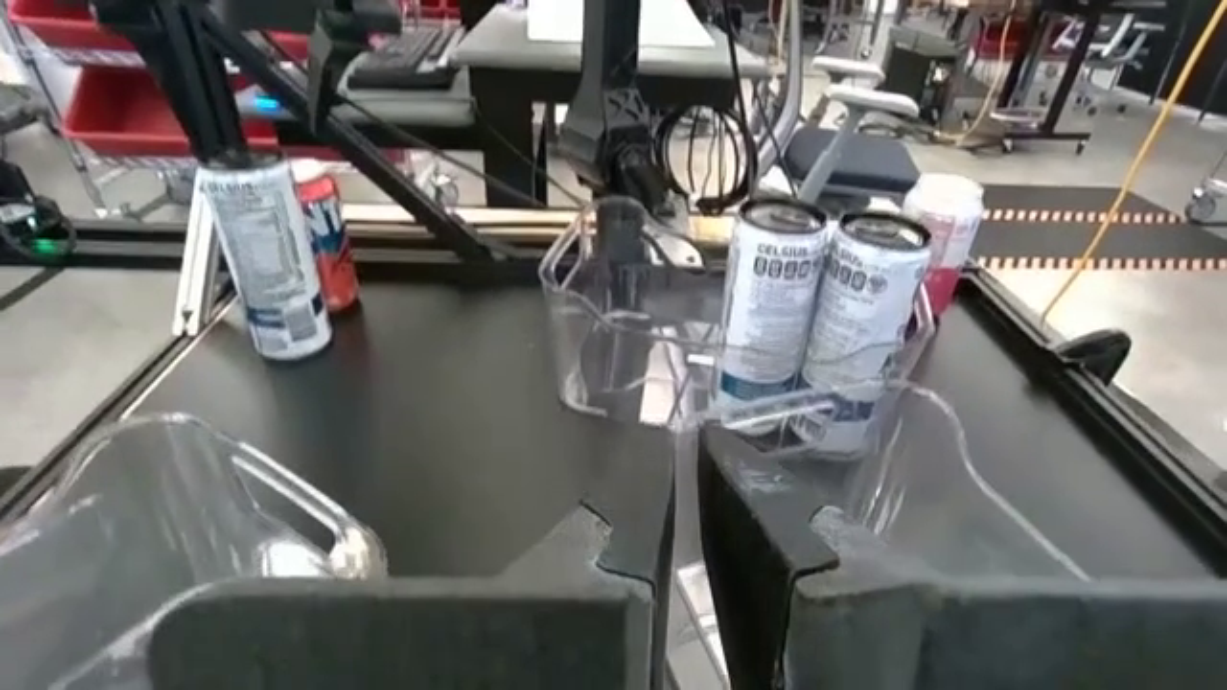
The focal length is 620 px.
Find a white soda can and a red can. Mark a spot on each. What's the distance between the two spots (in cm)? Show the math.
White soda can: at (777, 240), depth ≈ 31.6 cm
Red can: at (313, 181), depth ≈ 49.9 cm
Difference across the image ≈ 33.8 cm
Depth difference = 49.9 − 31.6 = 18.3 cm
Distance = √(difference across the image² + depth difference²) = √(33.8² + 18.3²) = 38.4 cm
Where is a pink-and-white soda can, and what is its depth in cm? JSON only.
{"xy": [944, 202], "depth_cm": 53.7}
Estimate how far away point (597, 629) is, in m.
0.034
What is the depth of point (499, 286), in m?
0.613
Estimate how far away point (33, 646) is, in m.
0.268
